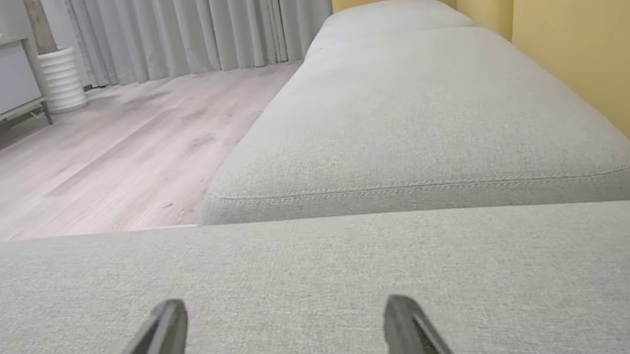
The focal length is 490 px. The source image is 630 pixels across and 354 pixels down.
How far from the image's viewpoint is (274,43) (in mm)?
3726

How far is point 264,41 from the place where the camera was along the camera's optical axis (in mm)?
3726

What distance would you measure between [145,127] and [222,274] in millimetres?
2346

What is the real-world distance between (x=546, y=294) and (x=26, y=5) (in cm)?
356.9

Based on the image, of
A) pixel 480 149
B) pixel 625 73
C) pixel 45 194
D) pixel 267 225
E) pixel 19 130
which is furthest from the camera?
pixel 19 130

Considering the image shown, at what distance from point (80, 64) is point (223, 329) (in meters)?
4.208

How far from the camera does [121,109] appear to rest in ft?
9.961

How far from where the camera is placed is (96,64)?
395.7 cm

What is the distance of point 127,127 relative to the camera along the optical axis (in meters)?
2.599

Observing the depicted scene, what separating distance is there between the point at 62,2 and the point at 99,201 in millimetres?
2808

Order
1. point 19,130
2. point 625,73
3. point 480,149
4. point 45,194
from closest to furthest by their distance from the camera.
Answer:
point 480,149
point 625,73
point 45,194
point 19,130

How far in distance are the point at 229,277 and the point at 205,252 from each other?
5.9cm

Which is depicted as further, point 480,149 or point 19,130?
point 19,130

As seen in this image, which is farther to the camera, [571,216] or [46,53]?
[46,53]

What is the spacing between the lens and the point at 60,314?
1.066ft

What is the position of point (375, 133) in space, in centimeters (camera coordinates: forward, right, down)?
(68.6, 7.9, -5.5)

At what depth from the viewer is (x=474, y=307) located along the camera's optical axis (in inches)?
11.18

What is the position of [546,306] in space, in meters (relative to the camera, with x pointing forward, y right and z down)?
(0.279, 0.131, 0.073)

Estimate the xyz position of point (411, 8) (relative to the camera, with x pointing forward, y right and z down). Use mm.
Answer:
(2095, 368, -639)

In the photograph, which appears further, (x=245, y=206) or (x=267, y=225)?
(x=245, y=206)

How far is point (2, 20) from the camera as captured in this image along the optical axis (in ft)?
10.285

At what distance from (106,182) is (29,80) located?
55.83 inches

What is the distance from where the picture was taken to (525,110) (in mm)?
699
